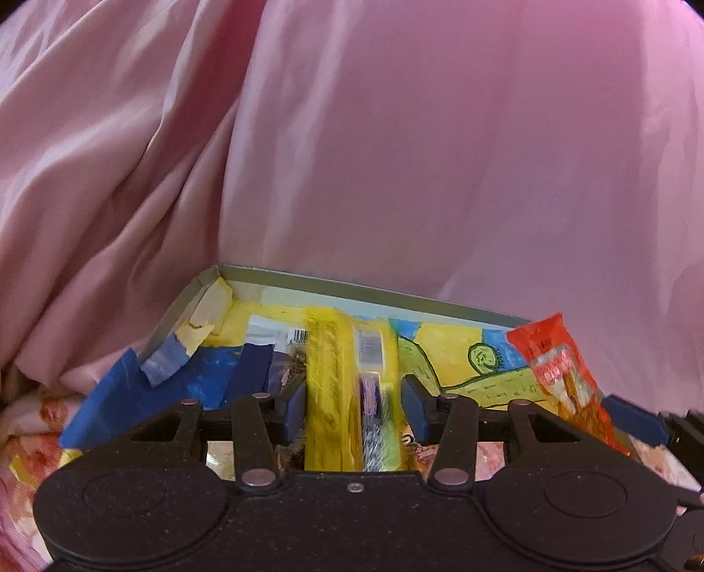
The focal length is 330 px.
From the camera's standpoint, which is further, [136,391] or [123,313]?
[123,313]

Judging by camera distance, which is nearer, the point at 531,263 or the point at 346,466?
the point at 346,466

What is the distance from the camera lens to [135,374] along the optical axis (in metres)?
0.155

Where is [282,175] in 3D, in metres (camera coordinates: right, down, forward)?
(-0.056, -0.096, 0.228)

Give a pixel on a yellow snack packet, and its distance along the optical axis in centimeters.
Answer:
[335,396], 13.5 centimeters

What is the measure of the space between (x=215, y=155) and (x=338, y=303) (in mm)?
166

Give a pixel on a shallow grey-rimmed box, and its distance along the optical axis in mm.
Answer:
[352, 288], 292 mm

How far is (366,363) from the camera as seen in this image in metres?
0.151

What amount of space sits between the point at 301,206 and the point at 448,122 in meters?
0.133

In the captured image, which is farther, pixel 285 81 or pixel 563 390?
pixel 285 81

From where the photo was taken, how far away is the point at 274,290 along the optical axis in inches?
11.26

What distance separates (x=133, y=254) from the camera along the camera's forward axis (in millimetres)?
188

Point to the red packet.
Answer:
[559, 374]

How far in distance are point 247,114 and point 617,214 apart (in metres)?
0.409

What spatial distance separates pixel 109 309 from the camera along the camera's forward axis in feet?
0.573

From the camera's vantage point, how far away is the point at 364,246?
276mm

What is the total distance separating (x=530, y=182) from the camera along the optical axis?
10.54 inches

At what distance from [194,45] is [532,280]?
38.0 cm

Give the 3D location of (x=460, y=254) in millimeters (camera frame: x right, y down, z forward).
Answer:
(98, -47, 299)

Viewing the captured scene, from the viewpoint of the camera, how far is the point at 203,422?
0.086 metres
